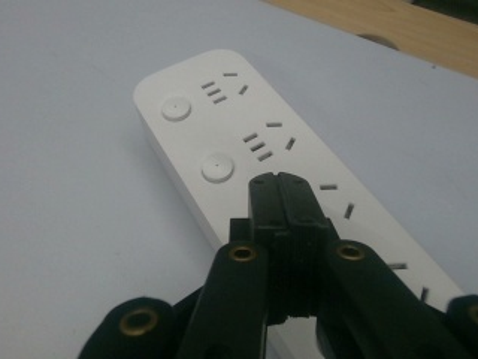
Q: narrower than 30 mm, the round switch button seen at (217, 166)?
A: yes
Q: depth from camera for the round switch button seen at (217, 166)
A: 14.7 cm
